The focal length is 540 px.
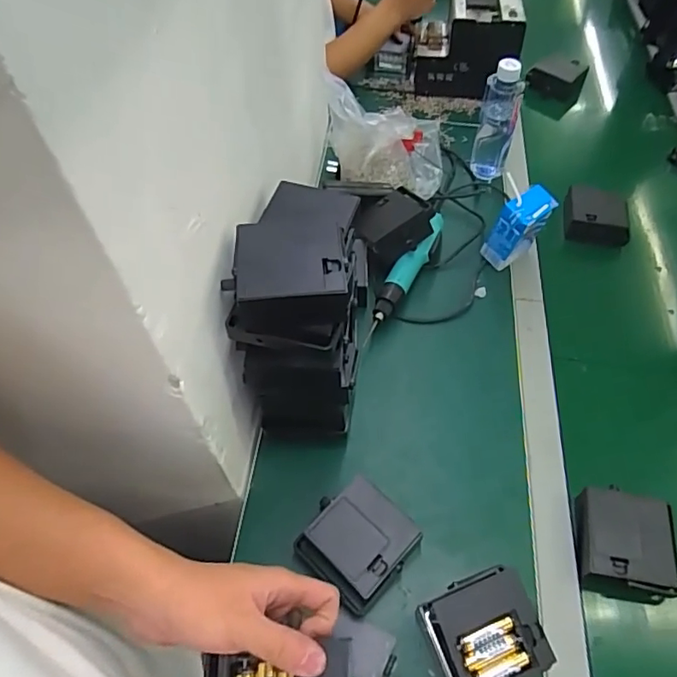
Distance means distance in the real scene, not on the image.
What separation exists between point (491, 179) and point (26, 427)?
2.433 feet

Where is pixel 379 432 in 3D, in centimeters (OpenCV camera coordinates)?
(4.9, 10.6, 61.6)

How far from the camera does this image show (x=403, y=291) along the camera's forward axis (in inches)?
27.94

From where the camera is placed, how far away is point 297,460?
1.983 ft

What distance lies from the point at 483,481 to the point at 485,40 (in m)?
0.79

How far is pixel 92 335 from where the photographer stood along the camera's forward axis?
0.34 meters

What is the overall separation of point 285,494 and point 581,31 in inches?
62.50

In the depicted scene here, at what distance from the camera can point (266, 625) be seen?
1.151 ft

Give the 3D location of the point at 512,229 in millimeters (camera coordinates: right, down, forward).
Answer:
(230, -144, 690)

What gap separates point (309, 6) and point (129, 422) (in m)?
0.58

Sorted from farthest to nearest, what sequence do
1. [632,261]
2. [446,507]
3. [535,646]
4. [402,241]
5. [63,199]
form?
1. [632,261]
2. [402,241]
3. [446,507]
4. [535,646]
5. [63,199]

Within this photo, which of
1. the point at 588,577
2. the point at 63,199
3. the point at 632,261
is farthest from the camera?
the point at 632,261

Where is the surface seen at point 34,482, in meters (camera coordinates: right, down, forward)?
(-0.195, 0.093, 0.375)

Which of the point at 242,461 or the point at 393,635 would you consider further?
the point at 242,461

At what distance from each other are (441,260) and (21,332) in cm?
55.2

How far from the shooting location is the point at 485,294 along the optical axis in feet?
2.39

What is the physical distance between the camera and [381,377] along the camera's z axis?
2.159 feet

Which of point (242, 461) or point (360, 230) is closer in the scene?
point (242, 461)

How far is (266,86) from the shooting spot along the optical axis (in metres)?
0.82

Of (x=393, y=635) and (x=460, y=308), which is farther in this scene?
(x=460, y=308)

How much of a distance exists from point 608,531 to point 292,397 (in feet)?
1.11

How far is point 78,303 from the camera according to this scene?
31.7 centimetres

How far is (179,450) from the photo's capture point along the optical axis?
1.623 ft
